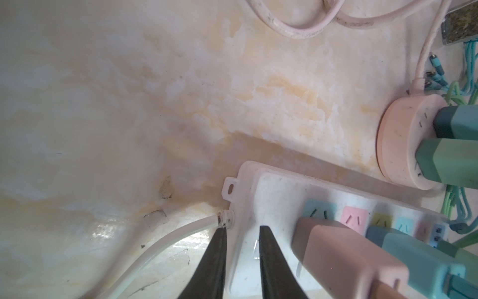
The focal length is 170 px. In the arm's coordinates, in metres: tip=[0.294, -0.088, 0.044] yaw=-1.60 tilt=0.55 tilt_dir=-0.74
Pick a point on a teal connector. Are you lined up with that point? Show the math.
Teal connector: at (430, 266)
Spot straight below the gripper: (234, 230)
Gap right in the picture: about 0.126 m
Gap up in the picture: about -0.029 m
Picture right, in the arm's axes = (cos(yaw), sin(yaw)) = (cos(-1.60), sin(-1.60)) = (-0.029, -1.000)
Picture up, in the arm's axes = (-sin(yaw), cos(yaw)) = (1.000, -0.029)
Move = gap right * picture right + gap up * picture up = 0.126 * (-0.029, -1.000) + (-0.029) * (1.000, -0.029) = (-0.033, -0.125) m
Target = tip + move = (0.294, -0.088) + (-0.033, -0.125) = (0.261, -0.213) m
Length of the move = sqrt((-0.033)^2 + (-0.125)^2) = 0.129 m
Lined up (within 0.02 m)? 0.129 >= 0.02, so no
